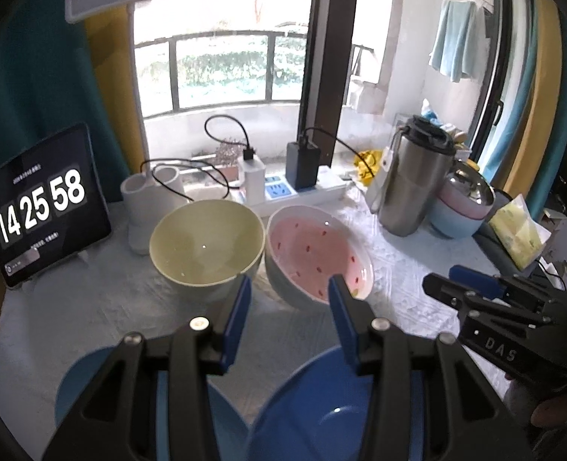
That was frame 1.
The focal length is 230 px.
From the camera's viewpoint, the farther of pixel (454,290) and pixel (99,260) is pixel (99,260).
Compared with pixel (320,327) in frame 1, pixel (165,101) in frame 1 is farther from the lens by 46 inches.
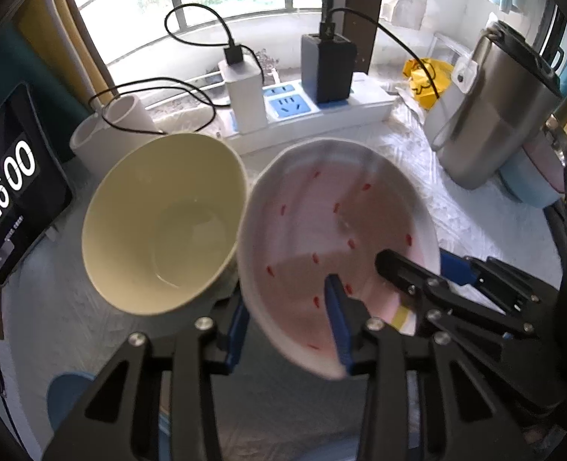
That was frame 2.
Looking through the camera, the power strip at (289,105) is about 8 inches away.
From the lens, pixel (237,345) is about 3 inches away.
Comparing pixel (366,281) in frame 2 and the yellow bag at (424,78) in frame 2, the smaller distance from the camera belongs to pixel (366,281) in frame 2.
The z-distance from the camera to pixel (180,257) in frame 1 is 10 inches.
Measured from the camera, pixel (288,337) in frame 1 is 8 inches away.
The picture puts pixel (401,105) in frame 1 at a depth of 75 inches.
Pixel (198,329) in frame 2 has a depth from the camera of 3 inches.
